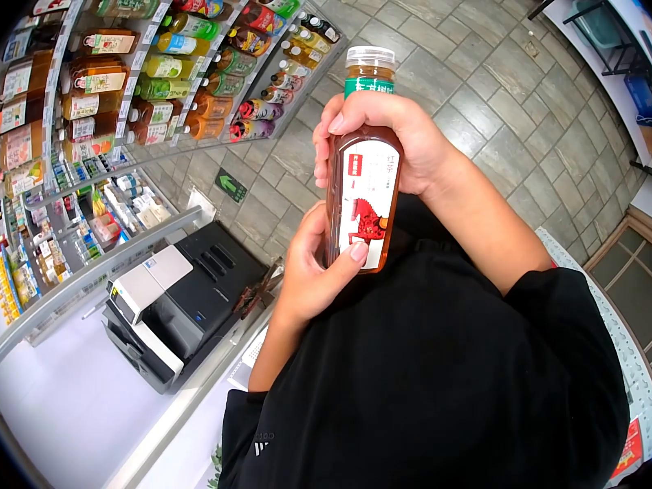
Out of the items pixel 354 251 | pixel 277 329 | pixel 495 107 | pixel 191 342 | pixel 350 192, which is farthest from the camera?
pixel 191 342

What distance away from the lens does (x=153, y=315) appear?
1334 millimetres

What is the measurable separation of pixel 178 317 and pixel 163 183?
4.296 ft

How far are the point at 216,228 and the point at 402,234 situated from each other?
1692 millimetres

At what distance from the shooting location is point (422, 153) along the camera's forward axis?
6.77 inches

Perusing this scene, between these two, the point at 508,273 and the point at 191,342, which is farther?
the point at 191,342

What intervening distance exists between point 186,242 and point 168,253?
0.161 m

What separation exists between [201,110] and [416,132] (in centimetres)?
96.1

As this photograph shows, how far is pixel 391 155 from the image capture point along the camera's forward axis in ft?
0.587

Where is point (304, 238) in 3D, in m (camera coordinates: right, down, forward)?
(-0.022, -0.006, 0.256)

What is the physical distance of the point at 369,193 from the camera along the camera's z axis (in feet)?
0.636

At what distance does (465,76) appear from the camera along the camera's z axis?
0.904 m

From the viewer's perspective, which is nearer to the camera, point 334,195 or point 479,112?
point 334,195

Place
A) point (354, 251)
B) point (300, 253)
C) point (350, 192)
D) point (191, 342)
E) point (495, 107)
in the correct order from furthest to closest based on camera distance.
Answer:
point (191, 342) > point (495, 107) > point (300, 253) > point (354, 251) > point (350, 192)

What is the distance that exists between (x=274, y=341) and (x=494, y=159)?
1328 mm

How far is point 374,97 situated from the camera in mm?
147

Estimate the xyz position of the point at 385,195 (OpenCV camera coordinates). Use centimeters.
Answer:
(4.8, -4.0, 19.6)

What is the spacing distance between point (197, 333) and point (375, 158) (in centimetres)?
144.2

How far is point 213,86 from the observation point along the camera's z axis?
72.9cm

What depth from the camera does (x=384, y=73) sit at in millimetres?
160

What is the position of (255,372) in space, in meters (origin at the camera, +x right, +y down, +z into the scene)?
(-0.110, 0.197, 0.339)

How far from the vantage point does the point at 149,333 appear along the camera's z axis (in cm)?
104.5
